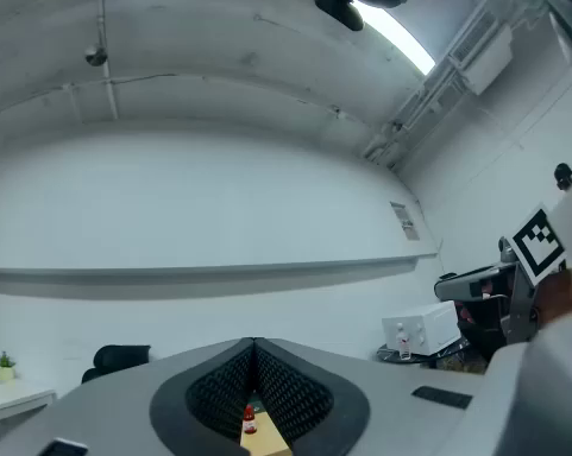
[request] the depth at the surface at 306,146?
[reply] I'd say 2.158 m.
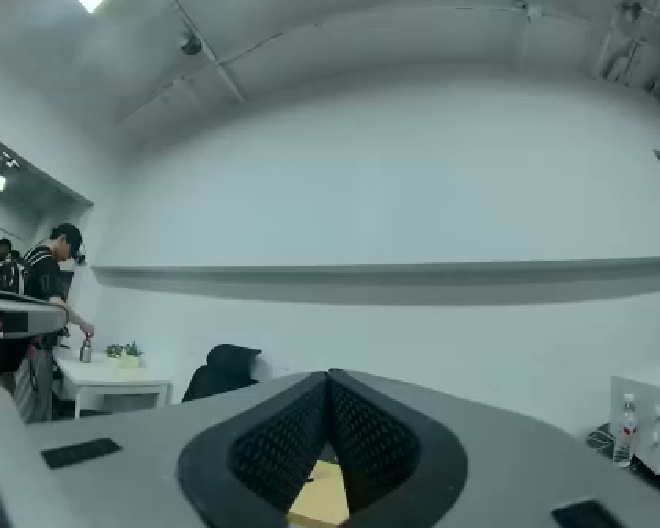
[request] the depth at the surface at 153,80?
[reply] I'd say 1.647 m.
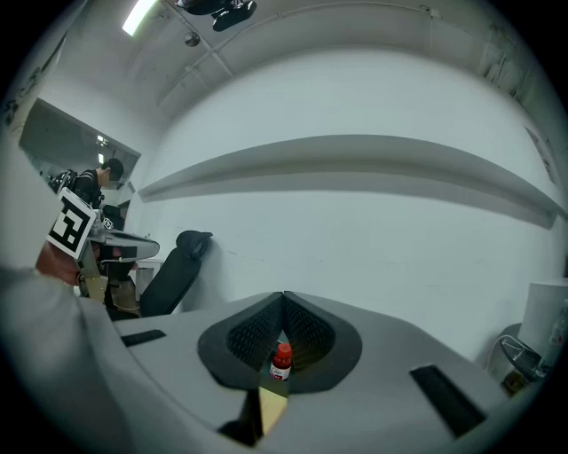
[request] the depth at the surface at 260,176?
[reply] I'd say 0.723 m.
